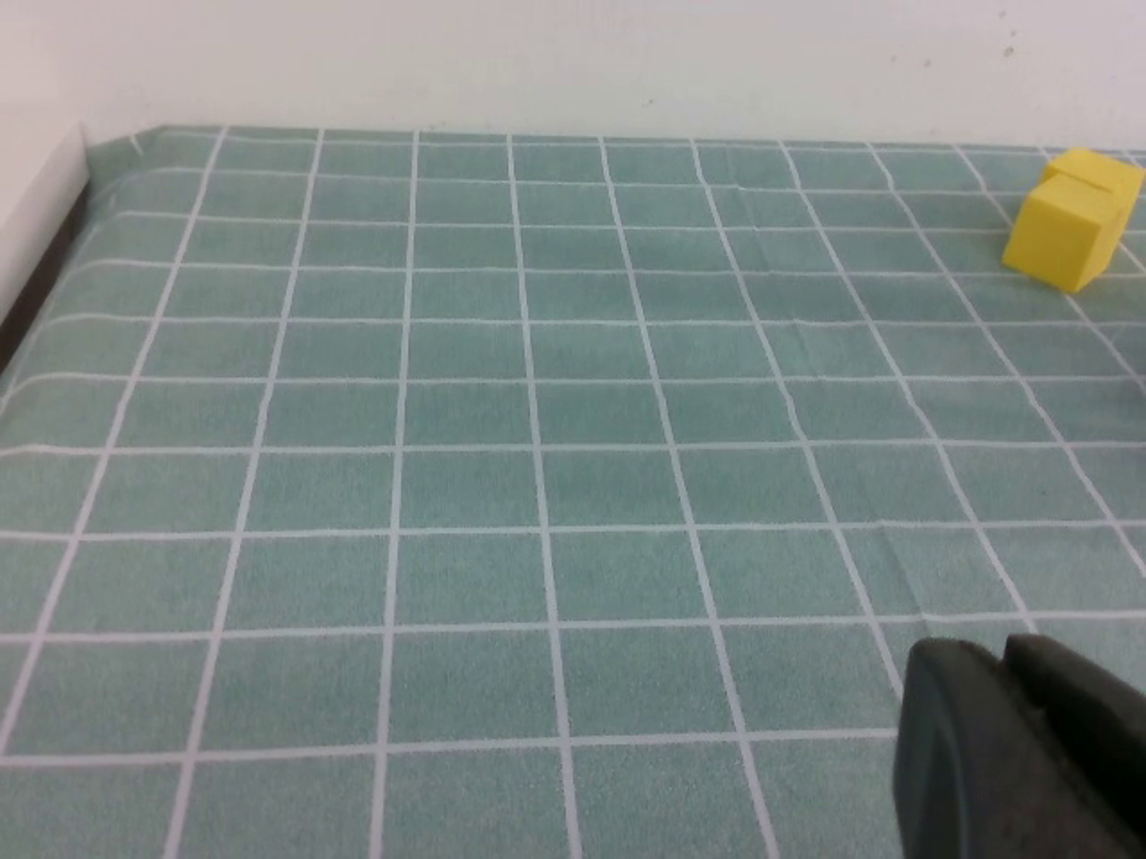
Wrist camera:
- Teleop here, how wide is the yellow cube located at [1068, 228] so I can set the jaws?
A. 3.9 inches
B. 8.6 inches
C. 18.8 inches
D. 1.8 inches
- D.
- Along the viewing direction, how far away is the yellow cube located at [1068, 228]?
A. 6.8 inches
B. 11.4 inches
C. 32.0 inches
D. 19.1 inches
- D.
